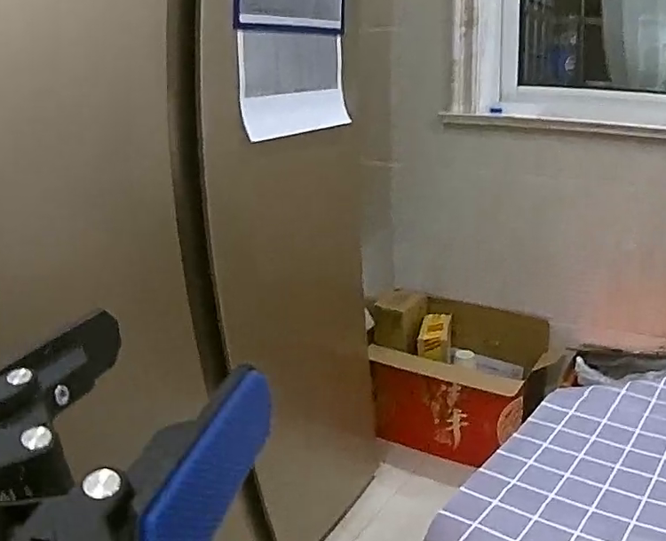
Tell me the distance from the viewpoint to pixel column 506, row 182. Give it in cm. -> 134.2 cm
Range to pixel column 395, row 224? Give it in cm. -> 160.3 cm
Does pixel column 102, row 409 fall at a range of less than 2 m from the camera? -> yep
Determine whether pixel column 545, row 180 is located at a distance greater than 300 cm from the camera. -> nope
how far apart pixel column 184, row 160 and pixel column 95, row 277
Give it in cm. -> 23.1 cm
